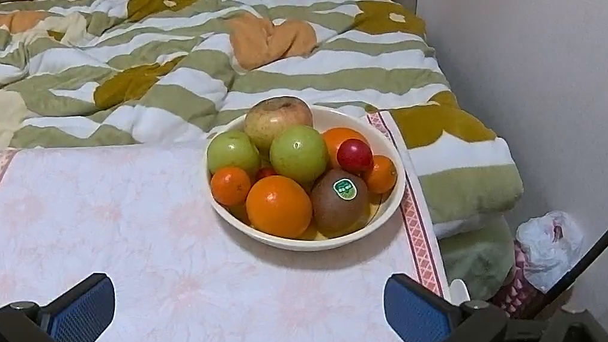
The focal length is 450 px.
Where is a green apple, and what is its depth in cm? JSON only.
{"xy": [298, 154], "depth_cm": 40.2}
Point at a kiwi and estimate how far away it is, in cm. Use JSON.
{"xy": [341, 200], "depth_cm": 38.9}
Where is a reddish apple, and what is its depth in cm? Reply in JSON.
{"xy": [354, 157], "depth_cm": 40.5}
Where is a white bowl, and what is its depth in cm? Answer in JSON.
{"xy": [324, 116], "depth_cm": 50.1}
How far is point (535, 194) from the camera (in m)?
0.823
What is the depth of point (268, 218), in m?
0.381
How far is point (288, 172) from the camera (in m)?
0.406
